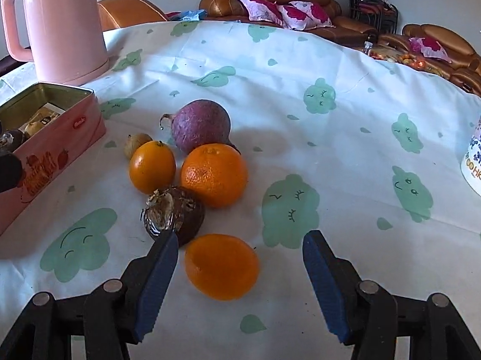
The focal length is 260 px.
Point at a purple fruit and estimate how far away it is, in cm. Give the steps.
Position in the image: (201, 122)
Edge pixels: (171, 130), (230, 119)
Size in pixels = √((230 − 171)² + (130 − 119)²) = 60 px
Real size ≈ 4.7 cm
Depth = focal length × real size / size in pixels = 260 × 4.7 / 60 = 20.4 cm
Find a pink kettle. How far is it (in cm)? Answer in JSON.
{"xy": [67, 51], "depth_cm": 31.2}
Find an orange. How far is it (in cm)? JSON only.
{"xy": [220, 264], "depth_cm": 12.2}
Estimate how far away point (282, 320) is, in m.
0.124
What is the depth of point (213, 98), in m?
0.299
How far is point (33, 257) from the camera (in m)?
0.135
